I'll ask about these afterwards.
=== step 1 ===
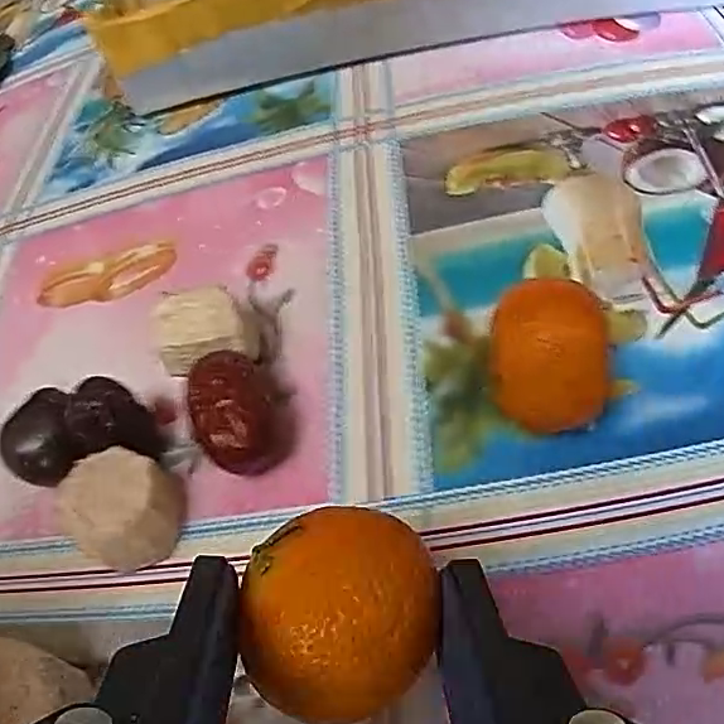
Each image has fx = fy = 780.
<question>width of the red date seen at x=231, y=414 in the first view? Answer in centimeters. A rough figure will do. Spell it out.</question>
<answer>two centimetres</answer>
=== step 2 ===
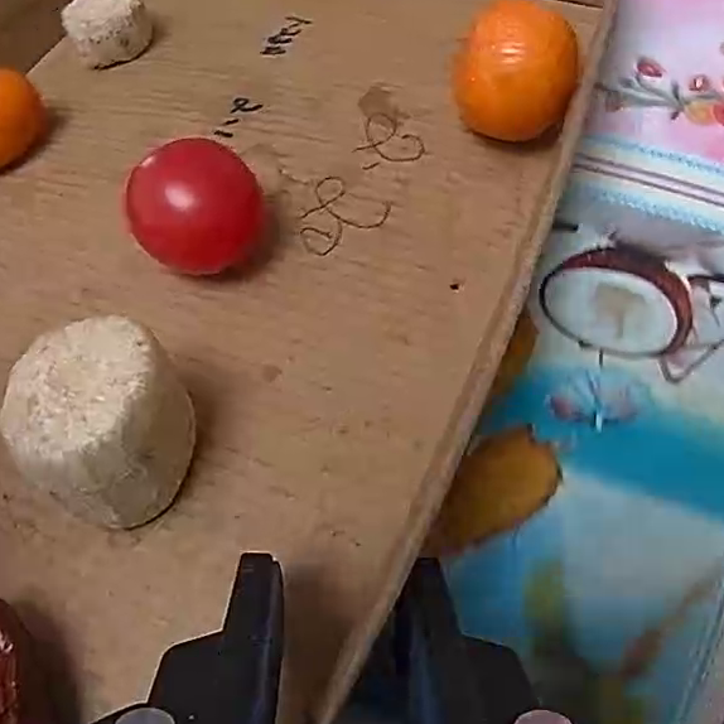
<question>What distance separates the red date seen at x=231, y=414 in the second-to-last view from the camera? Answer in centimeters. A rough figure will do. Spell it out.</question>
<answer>eighteen centimetres</answer>
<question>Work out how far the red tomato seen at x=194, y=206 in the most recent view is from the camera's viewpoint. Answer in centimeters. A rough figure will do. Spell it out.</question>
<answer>fifteen centimetres</answer>
